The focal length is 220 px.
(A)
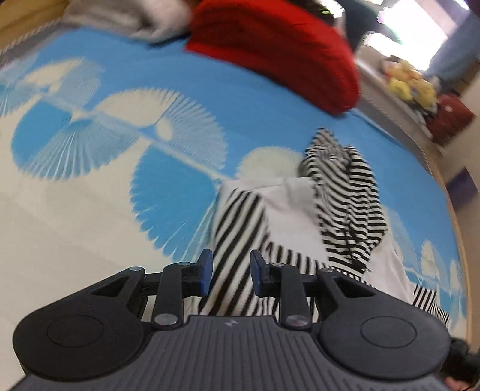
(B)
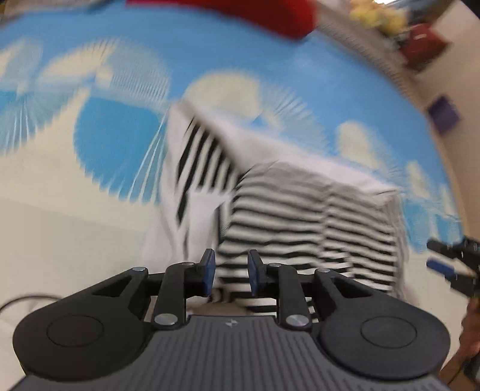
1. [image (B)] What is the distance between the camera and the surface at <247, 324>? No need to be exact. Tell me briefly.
The surface at <247, 324> is at a depth of 6 cm.
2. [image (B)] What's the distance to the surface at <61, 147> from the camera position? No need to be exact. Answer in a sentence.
In camera coordinates, the surface at <61, 147> has a depth of 22 cm.
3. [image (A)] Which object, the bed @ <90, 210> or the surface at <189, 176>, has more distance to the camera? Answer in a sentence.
Of the bed @ <90, 210> and the surface at <189, 176>, the one farther from the camera is the surface at <189, 176>.
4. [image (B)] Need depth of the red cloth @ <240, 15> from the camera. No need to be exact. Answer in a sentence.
Along the camera's viewing axis, the red cloth @ <240, 15> is 47 cm out.
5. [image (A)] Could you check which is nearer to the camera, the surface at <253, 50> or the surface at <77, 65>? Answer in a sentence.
For the surface at <253, 50> versus the surface at <77, 65>, closer to the camera is the surface at <77, 65>.
